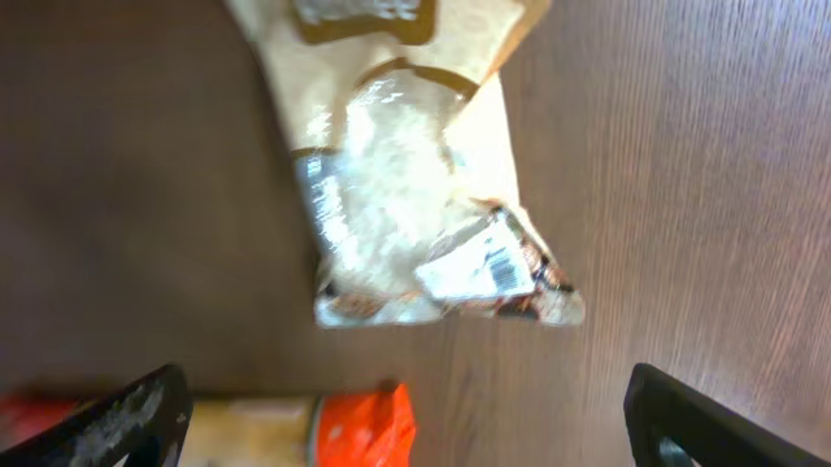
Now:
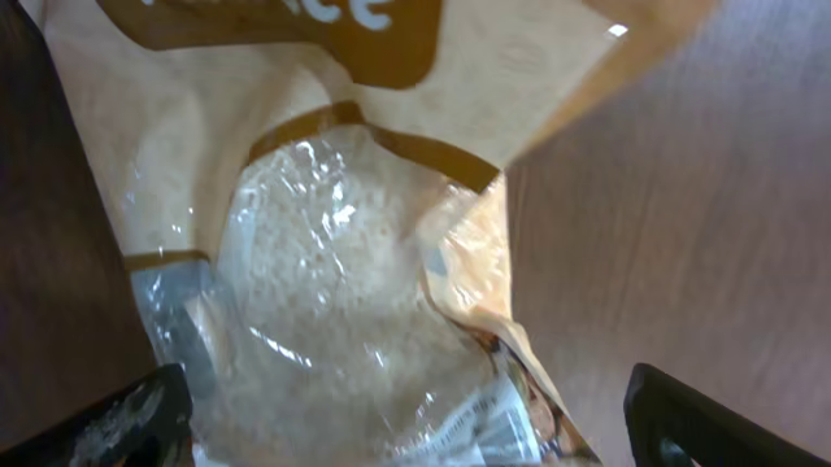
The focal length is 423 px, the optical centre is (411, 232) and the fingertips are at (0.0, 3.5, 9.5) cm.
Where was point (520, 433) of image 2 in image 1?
[513, 259]
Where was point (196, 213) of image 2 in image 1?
[331, 127]
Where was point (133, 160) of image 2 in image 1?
[299, 101]
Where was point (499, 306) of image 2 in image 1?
[509, 197]
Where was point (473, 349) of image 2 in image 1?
[484, 209]
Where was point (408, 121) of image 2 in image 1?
[426, 60]
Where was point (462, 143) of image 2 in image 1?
[455, 69]
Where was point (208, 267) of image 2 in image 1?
[337, 156]
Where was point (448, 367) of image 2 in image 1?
[469, 217]
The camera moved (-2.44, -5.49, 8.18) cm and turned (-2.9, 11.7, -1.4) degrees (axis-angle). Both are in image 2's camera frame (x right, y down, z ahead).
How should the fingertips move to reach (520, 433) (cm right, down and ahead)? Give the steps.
Same point in image 1: (513, 259)
Lens distortion: small
With the camera's turn undone = (513, 259) rotated by (2.9, -11.7, 1.4) degrees = (424, 238)
Parallax in y = 238 - 433 = -195 px
Pixels from centre = 238 - 232 = 6 px
Depth = (focal length * move down - pixels from centre * move ahead) / parallax = (423 * (-5.49) - 6 * 8.18) / (-195) = (-2322.27 - 49.08) / (-195) = -2371.35 / (-195) = 12.2 cm
Right of the camera = (x - centre x) * depth / focal length = (520 - 411) * 12.2 / 423 = 3.1 cm
Down from the camera = (y - centre y) * depth / focal length = (433 - 232) * 12.2 / 423 = 5.8 cm
From the fingertips = (right, down, depth) - fingertips = (3.1, 5.8, 12.2) - (0.0, 3.5, 9.5) = (3.1, 2.3, 2.7) cm
Is that point where the fingertips would close? no
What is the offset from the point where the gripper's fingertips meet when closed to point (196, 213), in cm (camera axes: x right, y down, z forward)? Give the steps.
Same point in image 1: (331, 127)
Lens distortion: small
With the camera's turn undone = (331, 127) rotated by (2.9, -11.7, 1.4) degrees = (238, 93)
Parallax in y = 93 - 213 = -120 px
Pixels from centre = 93 - 232 = -139 px
Depth = (focal length * move down - pixels from centre * move ahead) / parallax = (423 * (-5.49) - (-139) * 8.18) / (-120) = (-2322.27 - (-1137.02)) / (-120) = -1185.25 / (-120) = 9.9 cm
Right of the camera = (x - centre x) * depth / focal length = (196 - 411) * 9.9 / 423 = -5.0 cm
Down from the camera = (y - centre y) * depth / focal length = (213 - 232) * 9.9 / 423 = -0.4 cm
From the fingertips = (right, down, depth) - fingertips = (-5.0, -0.4, 9.9) - (0.0, 3.5, 9.5) = (-5.0, -3.9, 0.4) cm
Is that point where the fingertips would close? no
